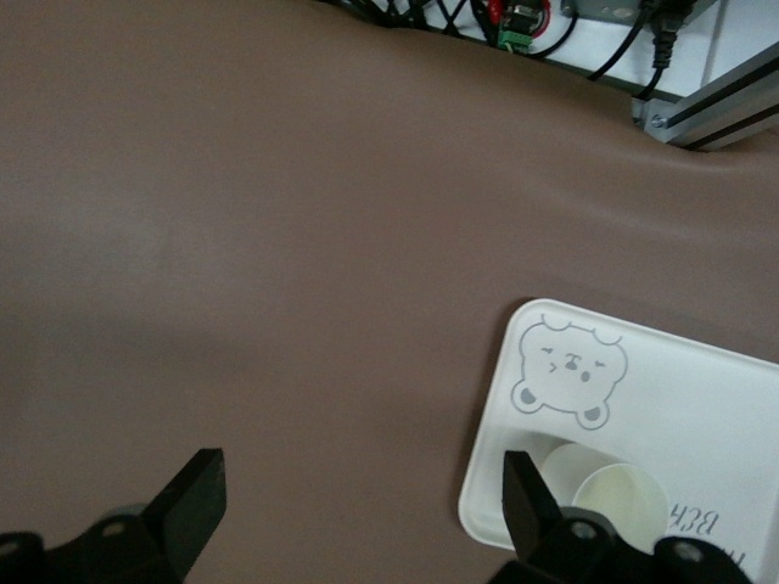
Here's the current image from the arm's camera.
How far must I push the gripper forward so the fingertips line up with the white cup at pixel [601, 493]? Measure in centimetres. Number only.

21.9

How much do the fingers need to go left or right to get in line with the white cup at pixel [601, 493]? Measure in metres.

right by 0.185

